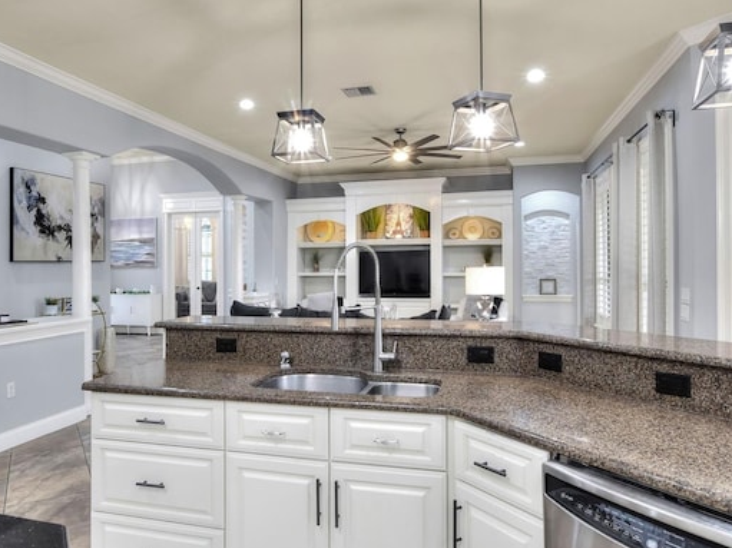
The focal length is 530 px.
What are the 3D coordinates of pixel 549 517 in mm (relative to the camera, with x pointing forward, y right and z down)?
(1377, 460, 614)

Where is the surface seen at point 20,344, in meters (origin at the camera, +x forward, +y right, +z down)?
(3.80, -2.55, 0.52)

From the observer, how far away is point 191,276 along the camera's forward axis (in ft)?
28.0

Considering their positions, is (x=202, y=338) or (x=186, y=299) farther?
(x=186, y=299)

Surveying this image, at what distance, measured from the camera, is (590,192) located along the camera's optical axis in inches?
252

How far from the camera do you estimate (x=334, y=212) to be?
805 centimetres

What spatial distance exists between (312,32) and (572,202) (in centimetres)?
504

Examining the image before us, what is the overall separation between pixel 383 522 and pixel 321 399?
433mm

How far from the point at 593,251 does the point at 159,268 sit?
21.1 feet

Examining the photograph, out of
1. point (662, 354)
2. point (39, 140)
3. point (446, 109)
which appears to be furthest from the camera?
point (446, 109)

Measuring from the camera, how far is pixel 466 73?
3.92 meters

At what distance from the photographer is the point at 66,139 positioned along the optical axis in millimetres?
3830

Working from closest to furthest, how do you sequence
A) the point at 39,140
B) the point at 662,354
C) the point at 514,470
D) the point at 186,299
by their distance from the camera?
the point at 514,470
the point at 662,354
the point at 39,140
the point at 186,299

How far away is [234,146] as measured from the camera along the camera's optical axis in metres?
6.13

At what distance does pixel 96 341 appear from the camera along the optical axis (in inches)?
243

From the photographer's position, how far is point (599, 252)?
6.07m

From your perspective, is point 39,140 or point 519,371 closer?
point 519,371

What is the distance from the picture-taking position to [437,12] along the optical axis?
2.95m

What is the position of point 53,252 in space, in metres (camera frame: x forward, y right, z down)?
(5.23, -3.17, -0.22)

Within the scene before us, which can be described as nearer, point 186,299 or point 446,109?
point 446,109

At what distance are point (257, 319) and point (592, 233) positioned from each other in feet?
15.4

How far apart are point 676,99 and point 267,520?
3.51 meters

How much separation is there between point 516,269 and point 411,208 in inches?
68.0
